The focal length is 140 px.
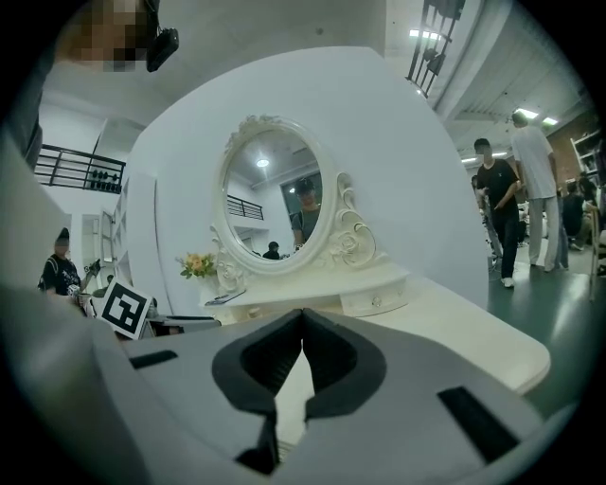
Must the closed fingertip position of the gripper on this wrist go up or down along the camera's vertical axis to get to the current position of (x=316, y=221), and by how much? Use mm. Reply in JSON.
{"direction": "up", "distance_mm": 120}

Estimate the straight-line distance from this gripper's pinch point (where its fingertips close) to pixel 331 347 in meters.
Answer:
0.044

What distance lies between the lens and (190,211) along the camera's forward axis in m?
0.655

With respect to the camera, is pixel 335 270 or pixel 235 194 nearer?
pixel 335 270

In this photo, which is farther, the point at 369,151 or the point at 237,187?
the point at 237,187

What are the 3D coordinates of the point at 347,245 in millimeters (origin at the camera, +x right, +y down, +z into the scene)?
(135, 16, 429)

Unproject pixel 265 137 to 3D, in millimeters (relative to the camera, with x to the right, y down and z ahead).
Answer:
(-166, -456, 543)

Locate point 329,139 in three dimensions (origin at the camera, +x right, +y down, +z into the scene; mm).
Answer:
(96, -373, 460)

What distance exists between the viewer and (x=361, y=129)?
0.434m

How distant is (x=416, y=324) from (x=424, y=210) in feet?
1.210

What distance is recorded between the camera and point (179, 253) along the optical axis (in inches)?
27.51

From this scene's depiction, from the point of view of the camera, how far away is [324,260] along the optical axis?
467mm

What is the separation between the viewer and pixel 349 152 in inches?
17.59

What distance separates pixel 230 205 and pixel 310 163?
391mm

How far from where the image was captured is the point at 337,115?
45.0 cm

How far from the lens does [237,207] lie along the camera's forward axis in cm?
58.7

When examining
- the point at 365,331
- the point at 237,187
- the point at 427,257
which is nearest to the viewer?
the point at 365,331

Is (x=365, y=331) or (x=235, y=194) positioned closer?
(x=365, y=331)

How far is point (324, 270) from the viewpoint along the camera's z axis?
0.466 m

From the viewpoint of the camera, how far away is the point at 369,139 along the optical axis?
429 millimetres

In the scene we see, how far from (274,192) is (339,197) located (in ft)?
0.841

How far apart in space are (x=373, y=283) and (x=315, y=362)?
0.269 meters

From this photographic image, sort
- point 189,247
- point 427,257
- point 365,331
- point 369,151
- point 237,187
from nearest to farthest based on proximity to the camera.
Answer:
point 365,331, point 427,257, point 369,151, point 237,187, point 189,247

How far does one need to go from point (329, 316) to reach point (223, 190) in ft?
2.257

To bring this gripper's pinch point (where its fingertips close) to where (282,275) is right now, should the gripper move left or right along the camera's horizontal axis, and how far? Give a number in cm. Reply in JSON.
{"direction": "left", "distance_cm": 6.7}

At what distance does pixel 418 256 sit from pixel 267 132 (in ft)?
2.528

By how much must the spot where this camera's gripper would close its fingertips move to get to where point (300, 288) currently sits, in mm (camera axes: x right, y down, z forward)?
(-1, 94, 319)
